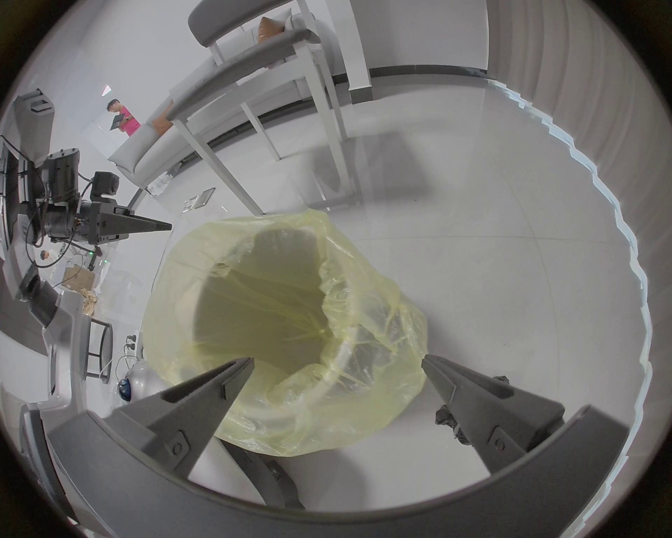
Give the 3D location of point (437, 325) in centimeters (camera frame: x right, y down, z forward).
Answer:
(20.7, 11.4, 33.0)

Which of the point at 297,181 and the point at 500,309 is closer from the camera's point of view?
the point at 500,309

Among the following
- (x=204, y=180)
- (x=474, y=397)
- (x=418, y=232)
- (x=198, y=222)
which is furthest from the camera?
(x=204, y=180)

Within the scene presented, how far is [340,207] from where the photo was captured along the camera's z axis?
52.4cm

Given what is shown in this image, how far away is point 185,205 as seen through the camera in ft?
3.071

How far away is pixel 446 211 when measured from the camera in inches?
16.58

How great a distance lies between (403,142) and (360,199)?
0.346m

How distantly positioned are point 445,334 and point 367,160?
59.6cm

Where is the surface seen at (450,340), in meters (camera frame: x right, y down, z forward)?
(0.232, 0.143, 0.311)

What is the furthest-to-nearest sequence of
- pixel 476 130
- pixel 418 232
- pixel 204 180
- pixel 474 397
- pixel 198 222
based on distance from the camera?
pixel 204 180
pixel 198 222
pixel 476 130
pixel 418 232
pixel 474 397

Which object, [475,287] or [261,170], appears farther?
[261,170]

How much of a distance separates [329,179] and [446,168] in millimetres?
393

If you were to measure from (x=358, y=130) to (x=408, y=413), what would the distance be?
100.2cm

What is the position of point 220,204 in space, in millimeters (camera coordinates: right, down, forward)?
(-556, -316, 764)

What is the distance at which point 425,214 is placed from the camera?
0.435m

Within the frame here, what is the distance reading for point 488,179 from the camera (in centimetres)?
42.2

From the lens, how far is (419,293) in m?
0.365

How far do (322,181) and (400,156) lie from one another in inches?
11.51

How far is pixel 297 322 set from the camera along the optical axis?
1.079 feet

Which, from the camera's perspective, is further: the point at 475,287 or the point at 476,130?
the point at 476,130

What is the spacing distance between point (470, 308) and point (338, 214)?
414 mm

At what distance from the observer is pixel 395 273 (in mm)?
398

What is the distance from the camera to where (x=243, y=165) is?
0.883 m
